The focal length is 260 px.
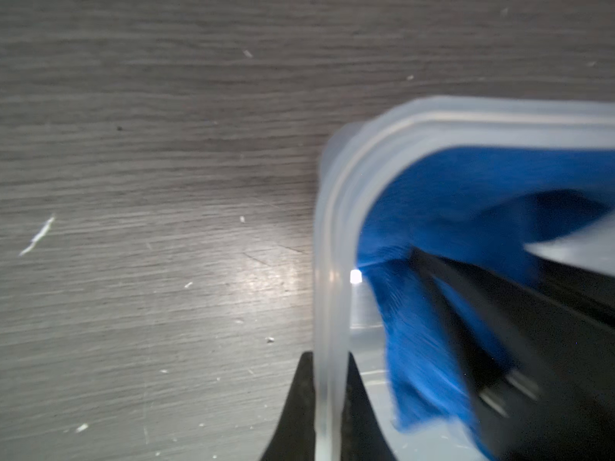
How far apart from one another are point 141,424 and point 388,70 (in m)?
0.222

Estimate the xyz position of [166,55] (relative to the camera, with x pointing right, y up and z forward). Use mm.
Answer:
(-50, 59, 93)

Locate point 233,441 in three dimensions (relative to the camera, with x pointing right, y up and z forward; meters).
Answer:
(-0.049, -0.131, 0.178)

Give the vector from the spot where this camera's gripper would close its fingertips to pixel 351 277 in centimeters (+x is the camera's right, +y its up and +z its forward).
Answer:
(1.8, 2.5, 3.8)

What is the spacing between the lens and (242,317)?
0.141 meters

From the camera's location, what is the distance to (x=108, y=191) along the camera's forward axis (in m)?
0.109

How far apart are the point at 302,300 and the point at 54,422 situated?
152 mm

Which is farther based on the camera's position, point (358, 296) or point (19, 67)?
point (358, 296)

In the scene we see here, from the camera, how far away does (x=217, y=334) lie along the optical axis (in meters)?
0.143

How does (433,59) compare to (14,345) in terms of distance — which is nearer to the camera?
(433,59)

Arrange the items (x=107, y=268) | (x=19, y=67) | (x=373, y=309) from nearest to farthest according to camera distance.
(x=19, y=67)
(x=107, y=268)
(x=373, y=309)

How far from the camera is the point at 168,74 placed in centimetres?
9.6

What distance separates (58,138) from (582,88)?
0.224 metres

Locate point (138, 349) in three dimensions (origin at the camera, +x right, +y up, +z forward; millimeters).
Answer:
(-88, -58, 141)

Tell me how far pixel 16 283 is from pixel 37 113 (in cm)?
7.2

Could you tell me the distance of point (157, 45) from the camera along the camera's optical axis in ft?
0.302

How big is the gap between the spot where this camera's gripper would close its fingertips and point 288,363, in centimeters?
6.8

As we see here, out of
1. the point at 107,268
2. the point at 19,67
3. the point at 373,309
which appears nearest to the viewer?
the point at 19,67

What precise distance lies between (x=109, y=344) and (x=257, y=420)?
0.323 ft

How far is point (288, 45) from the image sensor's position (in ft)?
0.313

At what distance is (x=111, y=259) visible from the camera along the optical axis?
0.395 feet

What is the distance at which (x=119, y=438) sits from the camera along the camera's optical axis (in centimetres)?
16.4

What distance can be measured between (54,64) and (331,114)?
9.8 centimetres

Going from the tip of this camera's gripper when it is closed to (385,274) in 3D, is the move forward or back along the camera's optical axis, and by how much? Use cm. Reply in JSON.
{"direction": "forward", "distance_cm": 3.0}

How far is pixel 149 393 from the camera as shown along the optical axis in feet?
0.503

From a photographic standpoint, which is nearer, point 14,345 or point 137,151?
point 137,151

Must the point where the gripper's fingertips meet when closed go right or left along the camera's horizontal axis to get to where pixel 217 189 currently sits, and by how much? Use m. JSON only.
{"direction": "left", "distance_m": 0.044}
